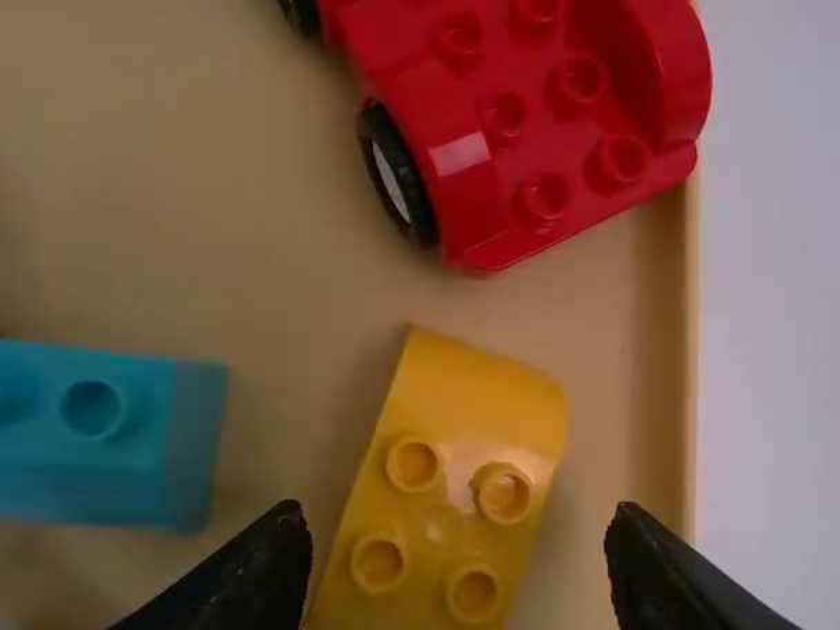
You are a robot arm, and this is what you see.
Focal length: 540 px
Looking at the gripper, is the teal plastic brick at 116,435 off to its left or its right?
Easy: left.
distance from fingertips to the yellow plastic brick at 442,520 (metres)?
My estimate: 0.005 metres.
